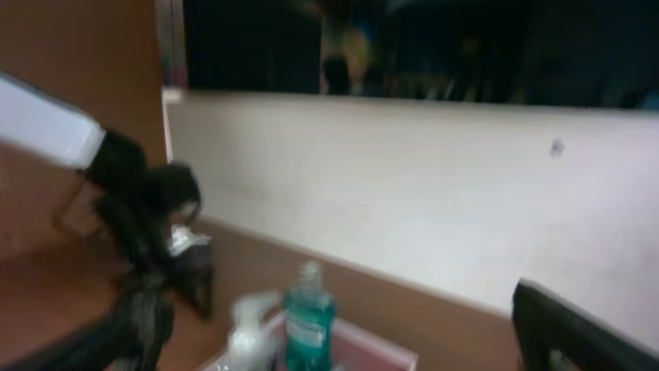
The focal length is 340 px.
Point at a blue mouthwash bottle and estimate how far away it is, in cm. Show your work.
Location: (310, 303)
Edge pixels: (286, 316), (334, 316)
Apparent span = 334 - 286 = 48 px
Physical span ≈ 6.7 cm
Distance from the camera = focal length · physical span / apparent span = 340 · 6.7 / 48 = 47.5 cm
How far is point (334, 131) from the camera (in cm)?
76.7
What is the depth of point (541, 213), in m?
0.59
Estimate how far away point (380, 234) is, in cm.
75.9
